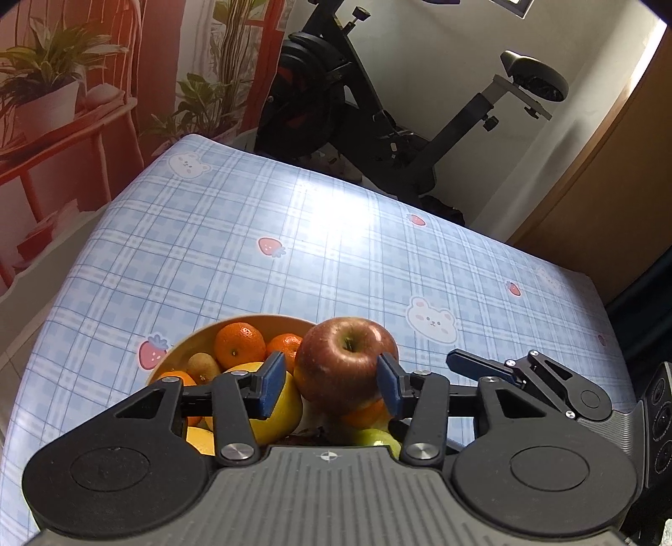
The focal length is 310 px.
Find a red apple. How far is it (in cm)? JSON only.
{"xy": [346, 360], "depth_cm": 15.4}
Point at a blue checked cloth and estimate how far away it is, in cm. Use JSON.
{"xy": [293, 231], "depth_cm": 34.1}
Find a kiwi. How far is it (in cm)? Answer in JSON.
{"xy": [201, 368], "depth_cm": 19.7}
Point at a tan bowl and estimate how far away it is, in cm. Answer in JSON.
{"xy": [181, 348], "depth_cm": 20.0}
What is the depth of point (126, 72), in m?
0.438
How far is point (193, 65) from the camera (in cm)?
58.7
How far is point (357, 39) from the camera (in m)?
0.980
